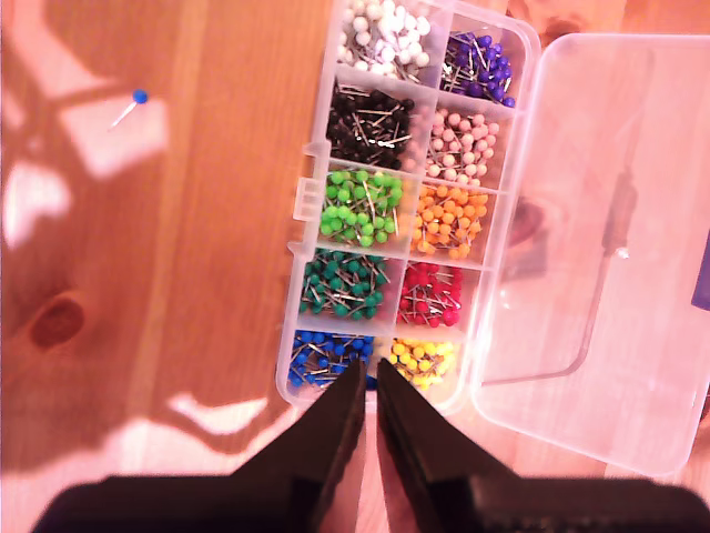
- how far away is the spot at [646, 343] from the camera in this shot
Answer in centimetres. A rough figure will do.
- 21 cm
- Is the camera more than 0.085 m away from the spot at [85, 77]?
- yes
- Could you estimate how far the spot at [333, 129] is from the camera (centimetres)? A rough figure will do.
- 15 cm
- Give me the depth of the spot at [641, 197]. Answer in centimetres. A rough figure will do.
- 20 cm
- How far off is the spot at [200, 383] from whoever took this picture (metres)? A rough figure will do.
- 0.16 m
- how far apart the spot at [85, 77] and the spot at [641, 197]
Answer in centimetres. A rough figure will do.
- 20 cm
